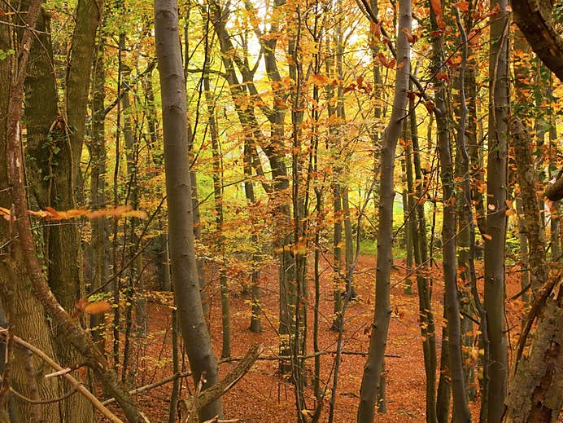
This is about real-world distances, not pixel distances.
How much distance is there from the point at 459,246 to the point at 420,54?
227 centimetres

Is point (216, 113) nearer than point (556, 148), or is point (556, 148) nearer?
point (556, 148)

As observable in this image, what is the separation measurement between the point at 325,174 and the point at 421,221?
82.0 inches

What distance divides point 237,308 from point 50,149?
15200 millimetres

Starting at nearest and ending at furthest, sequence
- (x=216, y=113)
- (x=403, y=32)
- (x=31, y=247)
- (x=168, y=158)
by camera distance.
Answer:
(x=31, y=247), (x=168, y=158), (x=403, y=32), (x=216, y=113)

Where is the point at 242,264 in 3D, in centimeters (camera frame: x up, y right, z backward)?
(-110, -82, -1059)

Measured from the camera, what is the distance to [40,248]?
246 inches

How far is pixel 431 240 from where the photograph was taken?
5.45 metres

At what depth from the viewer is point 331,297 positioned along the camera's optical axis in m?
19.6

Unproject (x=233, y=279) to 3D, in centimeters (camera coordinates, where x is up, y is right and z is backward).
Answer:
(-138, -97, -1040)

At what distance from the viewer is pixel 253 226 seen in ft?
31.0

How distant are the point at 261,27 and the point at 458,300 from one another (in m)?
8.36

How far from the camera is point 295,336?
5613 millimetres

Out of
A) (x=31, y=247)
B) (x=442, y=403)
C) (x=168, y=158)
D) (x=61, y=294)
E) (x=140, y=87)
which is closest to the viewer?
(x=31, y=247)

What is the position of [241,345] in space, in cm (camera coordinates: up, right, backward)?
(-403, -122, -1534)

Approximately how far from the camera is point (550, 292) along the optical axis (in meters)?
2.02

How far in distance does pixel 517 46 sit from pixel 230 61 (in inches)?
242

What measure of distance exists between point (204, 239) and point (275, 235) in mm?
1809

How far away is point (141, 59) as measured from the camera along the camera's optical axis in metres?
11.9

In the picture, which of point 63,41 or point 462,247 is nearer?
point 462,247

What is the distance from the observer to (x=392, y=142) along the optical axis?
10.8 feet

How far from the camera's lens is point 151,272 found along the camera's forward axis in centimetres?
1939

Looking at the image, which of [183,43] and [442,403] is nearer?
[442,403]
